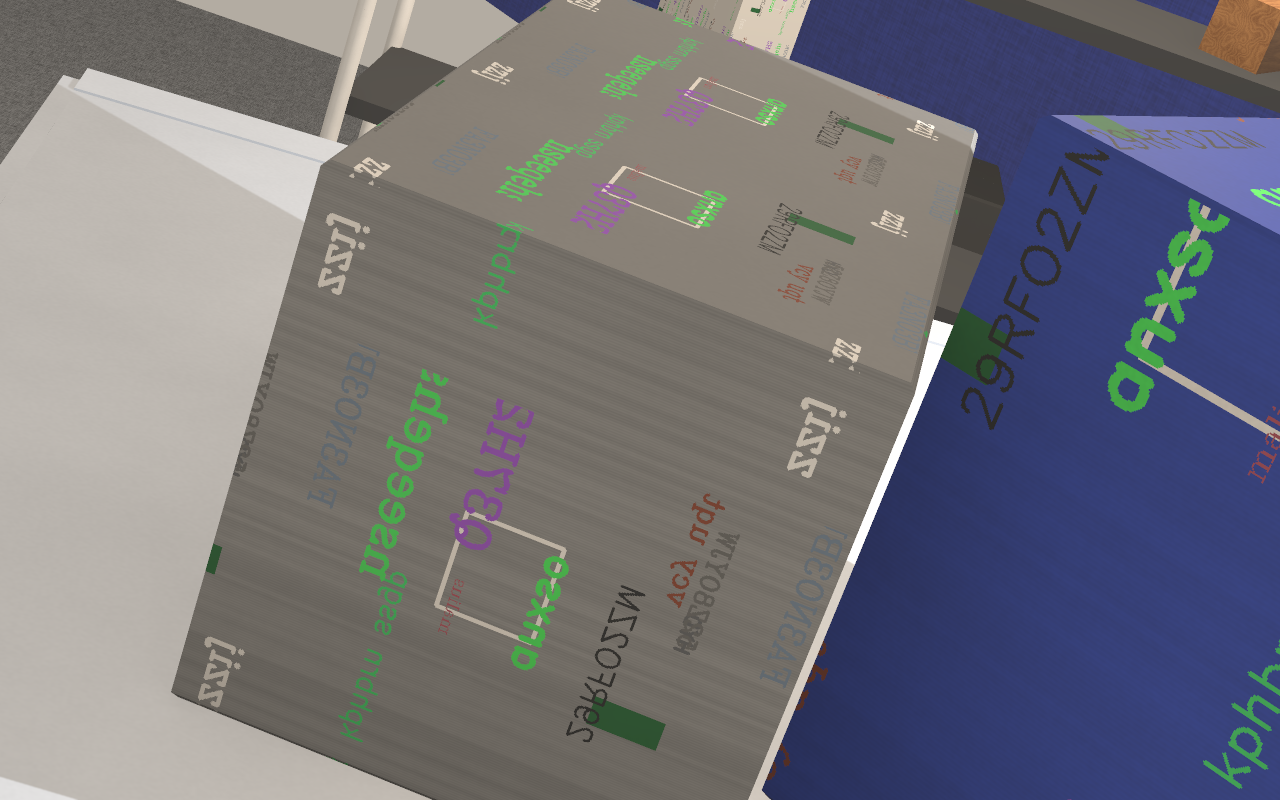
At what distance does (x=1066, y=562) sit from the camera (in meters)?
0.258

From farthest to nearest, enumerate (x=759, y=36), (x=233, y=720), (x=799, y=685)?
(x=759, y=36) > (x=799, y=685) > (x=233, y=720)

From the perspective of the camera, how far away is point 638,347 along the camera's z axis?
241mm

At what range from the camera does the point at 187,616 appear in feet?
0.936

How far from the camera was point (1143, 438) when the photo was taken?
0.820 ft

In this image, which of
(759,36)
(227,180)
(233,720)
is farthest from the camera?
(759,36)

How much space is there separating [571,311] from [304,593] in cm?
4.8

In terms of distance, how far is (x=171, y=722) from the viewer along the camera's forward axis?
0.263 metres

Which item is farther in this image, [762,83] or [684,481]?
[762,83]

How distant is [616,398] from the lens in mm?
244

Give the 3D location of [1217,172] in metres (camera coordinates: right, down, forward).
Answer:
(0.066, -0.026, 0.256)

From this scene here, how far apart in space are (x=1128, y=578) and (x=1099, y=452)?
0.015 m

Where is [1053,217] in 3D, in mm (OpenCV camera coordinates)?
(47, -21, 255)

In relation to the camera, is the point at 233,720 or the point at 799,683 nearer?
the point at 233,720

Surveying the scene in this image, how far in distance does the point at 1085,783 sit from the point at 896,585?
0.109 feet

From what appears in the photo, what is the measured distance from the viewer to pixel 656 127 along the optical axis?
294 millimetres

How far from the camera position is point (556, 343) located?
0.243m

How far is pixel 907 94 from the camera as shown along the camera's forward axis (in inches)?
179.86

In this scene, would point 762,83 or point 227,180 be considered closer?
point 762,83

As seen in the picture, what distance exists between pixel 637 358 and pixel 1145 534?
61 millimetres

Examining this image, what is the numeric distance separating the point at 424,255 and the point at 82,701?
0.224ft

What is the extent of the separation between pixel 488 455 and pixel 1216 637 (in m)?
0.083

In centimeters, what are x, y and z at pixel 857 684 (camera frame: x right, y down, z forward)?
(2.7, 3.5, 27.9)
